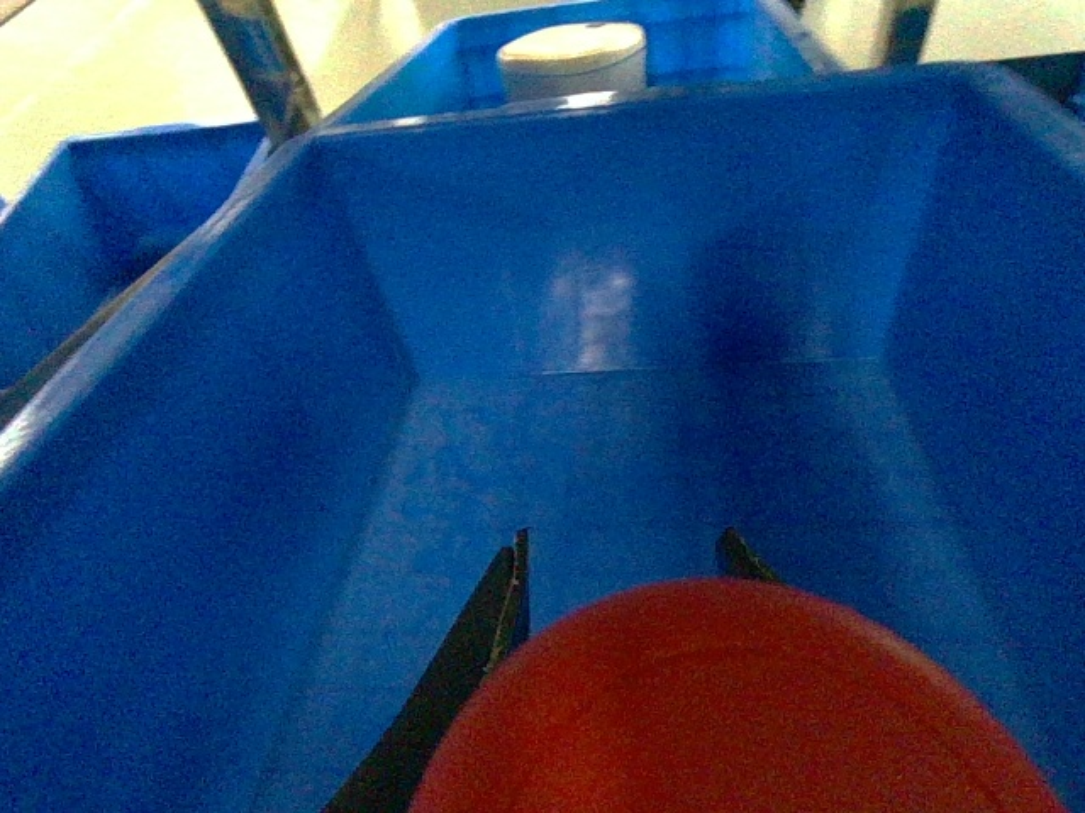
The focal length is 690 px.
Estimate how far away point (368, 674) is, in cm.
31.6
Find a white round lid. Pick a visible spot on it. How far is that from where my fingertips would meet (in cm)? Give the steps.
Where the fingertips would meet: at (616, 578), depth ≈ 10.0 cm
White round lid: at (572, 56), depth ≈ 62.7 cm
Forward = object depth - fingertip depth = 62.7 - 10.0 = 52.7 cm
Right of the fingertips ≈ 0.6 cm
Down from the fingertips ≈ -36.2 cm
Distance = √(forward² + right² + down²) = √(52.7² + 0.6² + (-36.2)²) = 63.9 cm
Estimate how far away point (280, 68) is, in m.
0.736
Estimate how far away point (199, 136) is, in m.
0.901
